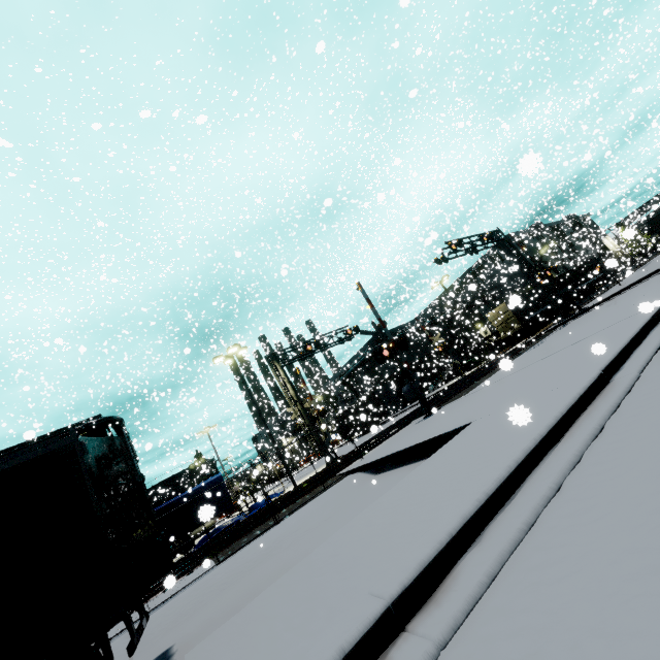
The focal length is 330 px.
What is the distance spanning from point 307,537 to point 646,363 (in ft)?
26.3

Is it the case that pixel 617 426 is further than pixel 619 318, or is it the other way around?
pixel 619 318

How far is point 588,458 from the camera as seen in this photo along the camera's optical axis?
346 centimetres

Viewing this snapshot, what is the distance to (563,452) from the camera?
12.3 feet

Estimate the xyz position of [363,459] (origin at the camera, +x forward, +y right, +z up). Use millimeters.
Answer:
(13562, 1377, -5319)

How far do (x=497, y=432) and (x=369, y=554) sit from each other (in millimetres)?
2994

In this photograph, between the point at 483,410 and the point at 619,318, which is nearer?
the point at 483,410

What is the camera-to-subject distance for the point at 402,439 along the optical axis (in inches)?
478

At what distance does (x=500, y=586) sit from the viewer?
242 cm

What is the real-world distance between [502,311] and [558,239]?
40875 mm

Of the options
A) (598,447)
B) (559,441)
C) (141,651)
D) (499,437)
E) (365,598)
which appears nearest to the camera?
(365,598)

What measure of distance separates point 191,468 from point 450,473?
258 ft

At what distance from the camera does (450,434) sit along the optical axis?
8.23 meters

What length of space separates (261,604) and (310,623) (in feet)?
5.15

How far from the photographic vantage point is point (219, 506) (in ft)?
61.4

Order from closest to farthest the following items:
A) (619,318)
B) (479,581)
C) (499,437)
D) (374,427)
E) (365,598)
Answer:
(479,581)
(365,598)
(499,437)
(374,427)
(619,318)

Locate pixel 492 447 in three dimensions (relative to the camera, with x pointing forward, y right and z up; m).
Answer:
(4.80, 2.36, -1.70)

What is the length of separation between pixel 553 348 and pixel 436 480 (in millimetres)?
13093

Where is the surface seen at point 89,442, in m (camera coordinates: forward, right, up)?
(5.60, -4.09, -1.92)

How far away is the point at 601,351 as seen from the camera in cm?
279

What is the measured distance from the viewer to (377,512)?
16.4 feet

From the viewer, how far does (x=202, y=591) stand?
28.4 feet

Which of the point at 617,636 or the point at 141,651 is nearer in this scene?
the point at 617,636
